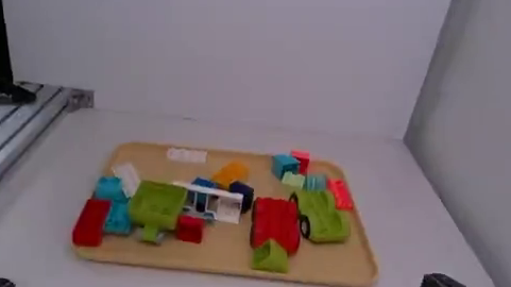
* **sensor-to-green car at (x=323, y=224) distance:** 551 mm.
* **the green car at (x=323, y=224) real width:** 69 mm.
* **object width the green block at (x=271, y=258):** 42 mm.
* **straight-line distance the green car at (x=323, y=224) to the red block at (x=86, y=235):** 302 mm.
* **range to the red block at (x=86, y=235):** 501 mm.
